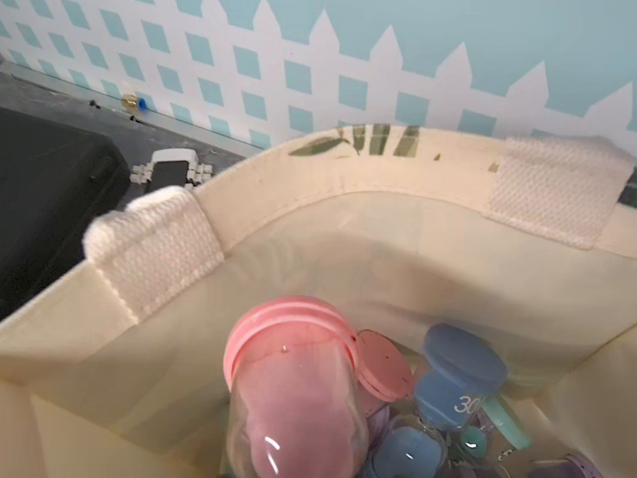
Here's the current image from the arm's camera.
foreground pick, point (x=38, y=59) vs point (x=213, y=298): point (x=213, y=298)
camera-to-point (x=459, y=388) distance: 22 centimeters
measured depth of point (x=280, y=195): 16 centimeters
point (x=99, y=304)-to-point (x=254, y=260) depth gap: 4 centimeters
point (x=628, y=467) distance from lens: 23 centimeters
